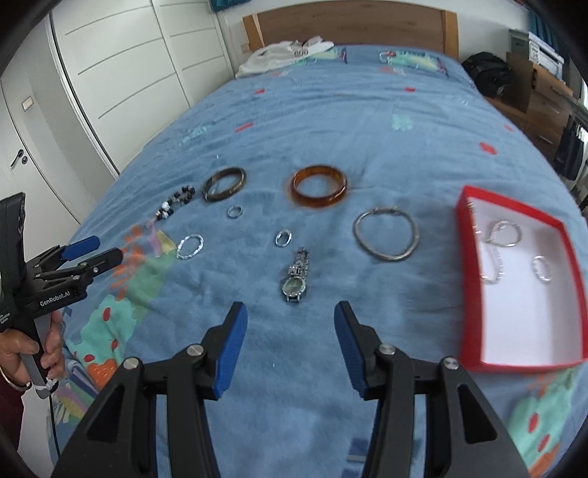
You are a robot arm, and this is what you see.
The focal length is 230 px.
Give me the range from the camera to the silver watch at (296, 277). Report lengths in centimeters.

Roughly 22.4 centimeters.

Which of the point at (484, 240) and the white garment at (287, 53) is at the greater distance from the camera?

The white garment at (287, 53) is further away.

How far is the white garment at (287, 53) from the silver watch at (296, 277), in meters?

The distance is about 1.377 meters.

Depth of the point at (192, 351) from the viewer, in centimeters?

I'd say 7.1 centimeters.

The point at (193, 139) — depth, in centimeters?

It's 51.3 centimeters away.

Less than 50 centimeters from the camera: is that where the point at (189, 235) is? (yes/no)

yes

